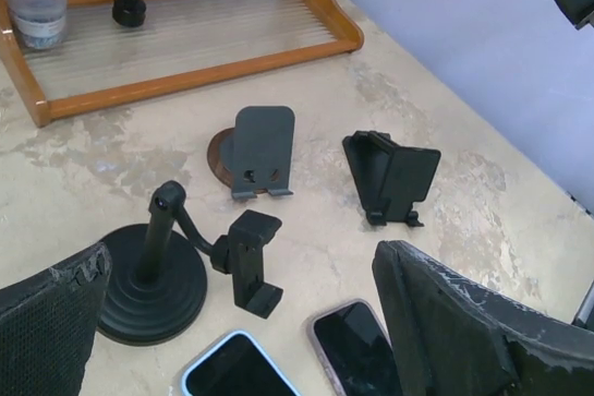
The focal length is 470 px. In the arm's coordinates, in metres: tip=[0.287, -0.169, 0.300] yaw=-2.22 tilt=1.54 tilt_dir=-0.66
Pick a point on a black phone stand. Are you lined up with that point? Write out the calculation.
Black phone stand: at (392, 169)
Going straight down, the gripper lands: below the image
Error right in the image ≈ 0.216 m
Error up in the image ≈ 0.269 m
Image right, in the arm's axes = (cos(yaw), sin(yaw)) = (cos(-2.22), sin(-2.22)) = (-0.605, -0.797)
Image up, in the arm's axes = (-sin(yaw), cos(yaw)) = (0.797, -0.605)
Move = error right × image right + error up × image up = 0.216 × (-0.605, -0.797) + 0.269 × (0.797, -0.605) = (0.084, -0.335) m
Target = tip + move = (0.287, -0.169) + (0.084, -0.335) = (0.371, -0.504) m
Length of the move = √(0.084² + (-0.335)²) = 0.345 m
Lined up (within 0.02 m)? 0.345 ≥ 0.02, so no
